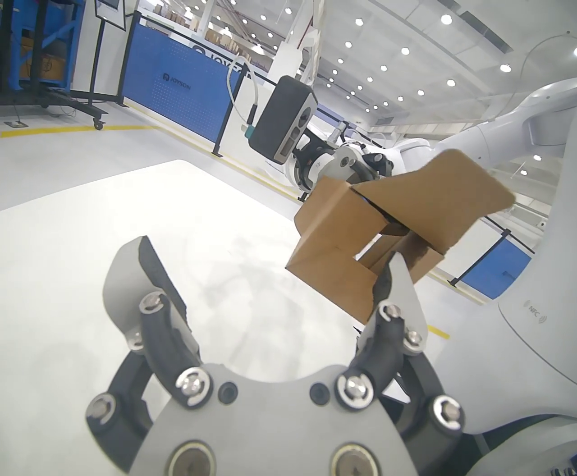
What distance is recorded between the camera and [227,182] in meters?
2.49

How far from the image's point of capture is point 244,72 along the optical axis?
8.393 ft

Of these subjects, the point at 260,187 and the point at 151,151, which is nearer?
the point at 151,151

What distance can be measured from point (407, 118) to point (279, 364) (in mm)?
7468

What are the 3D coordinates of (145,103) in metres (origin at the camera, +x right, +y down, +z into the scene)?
(-1.817, -1.941, 2.902)

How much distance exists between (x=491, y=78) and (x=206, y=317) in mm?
6130

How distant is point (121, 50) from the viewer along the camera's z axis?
252.7 cm

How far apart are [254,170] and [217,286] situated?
3065mm

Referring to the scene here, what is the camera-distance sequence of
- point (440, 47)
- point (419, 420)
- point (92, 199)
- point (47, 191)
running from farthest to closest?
1. point (440, 47)
2. point (47, 191)
3. point (92, 199)
4. point (419, 420)

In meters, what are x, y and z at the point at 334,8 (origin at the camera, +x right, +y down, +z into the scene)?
(1.180, -4.678, 3.985)

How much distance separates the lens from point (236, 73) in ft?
8.43

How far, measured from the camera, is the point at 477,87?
4001 millimetres

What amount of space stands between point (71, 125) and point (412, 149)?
2.64 metres

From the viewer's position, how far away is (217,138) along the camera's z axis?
2976mm

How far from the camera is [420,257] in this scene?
0.453 feet

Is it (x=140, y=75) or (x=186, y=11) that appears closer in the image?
(x=140, y=75)

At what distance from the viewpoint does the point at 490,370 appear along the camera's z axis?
11.86 inches

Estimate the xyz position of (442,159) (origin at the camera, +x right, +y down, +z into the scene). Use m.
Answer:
(0.070, -0.034, 0.087)

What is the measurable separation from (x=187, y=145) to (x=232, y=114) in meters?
0.73

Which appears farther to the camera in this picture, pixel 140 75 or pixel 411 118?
pixel 411 118

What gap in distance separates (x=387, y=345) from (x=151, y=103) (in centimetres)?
386.7

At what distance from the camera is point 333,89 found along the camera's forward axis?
19.555ft

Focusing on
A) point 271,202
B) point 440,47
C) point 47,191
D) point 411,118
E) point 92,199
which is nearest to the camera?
point 92,199
